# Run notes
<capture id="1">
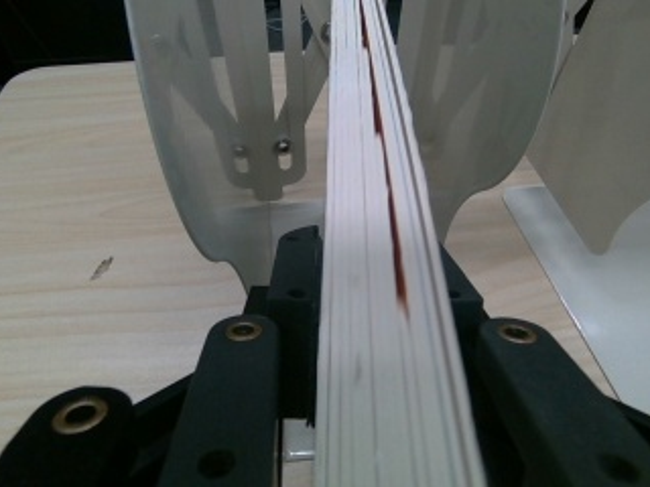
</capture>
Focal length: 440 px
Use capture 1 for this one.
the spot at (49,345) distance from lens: 19.0 cm
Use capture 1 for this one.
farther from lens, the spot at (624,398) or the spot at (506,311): The spot at (506,311)
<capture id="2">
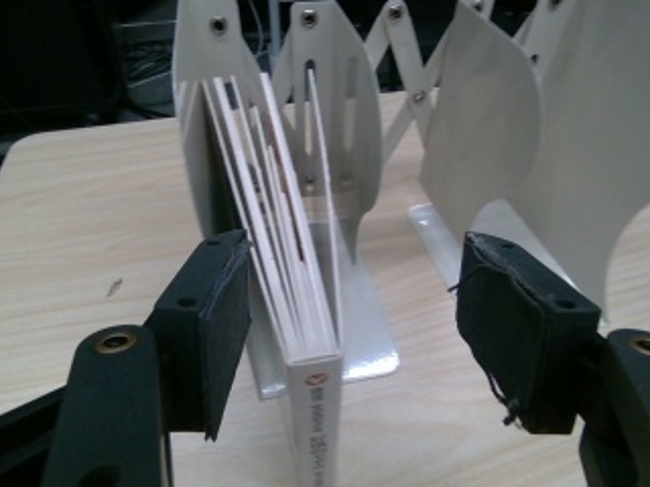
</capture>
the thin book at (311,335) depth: 12.3 cm
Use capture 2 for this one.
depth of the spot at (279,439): 22.8 cm
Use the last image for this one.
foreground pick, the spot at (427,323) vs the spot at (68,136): The spot at (427,323)
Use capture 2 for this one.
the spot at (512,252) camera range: 9.3 cm
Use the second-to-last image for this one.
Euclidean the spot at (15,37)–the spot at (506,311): 135.2 cm
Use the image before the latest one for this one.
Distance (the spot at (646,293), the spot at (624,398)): 6.1 cm
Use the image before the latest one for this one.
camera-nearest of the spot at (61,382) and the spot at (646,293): The spot at (61,382)
